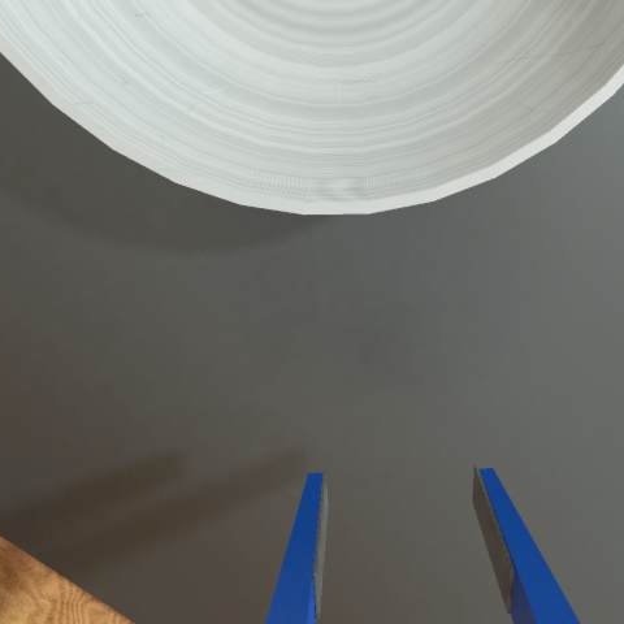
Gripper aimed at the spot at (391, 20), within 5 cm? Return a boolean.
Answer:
false
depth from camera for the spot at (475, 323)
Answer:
About 19.1 cm from the camera.
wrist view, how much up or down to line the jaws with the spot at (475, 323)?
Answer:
Nudge it 3.1 cm up.
